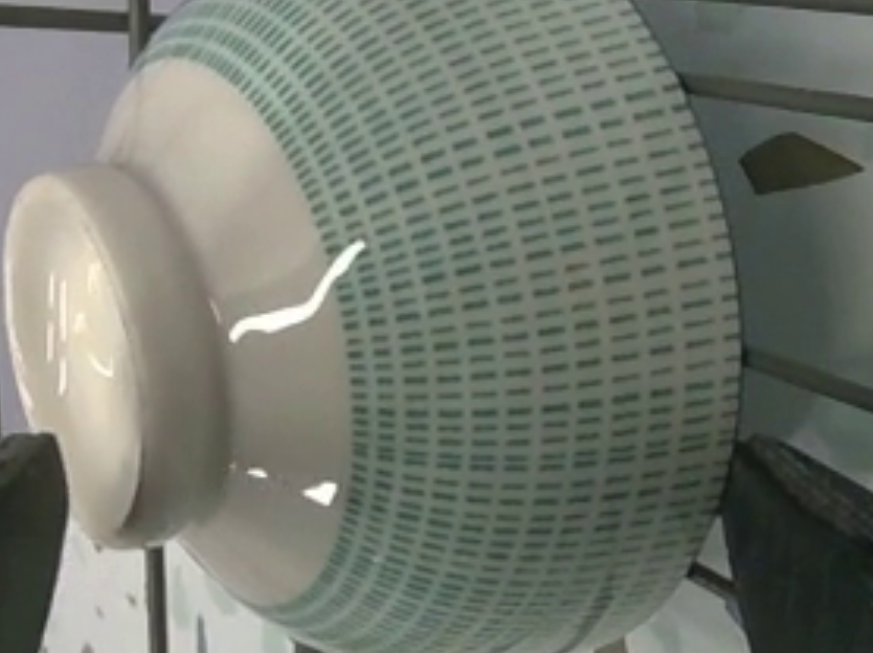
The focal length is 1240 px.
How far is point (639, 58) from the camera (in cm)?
13.5
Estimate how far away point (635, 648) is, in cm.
20.2
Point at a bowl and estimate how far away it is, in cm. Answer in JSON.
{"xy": [368, 315], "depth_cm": 12.7}
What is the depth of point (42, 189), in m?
0.145
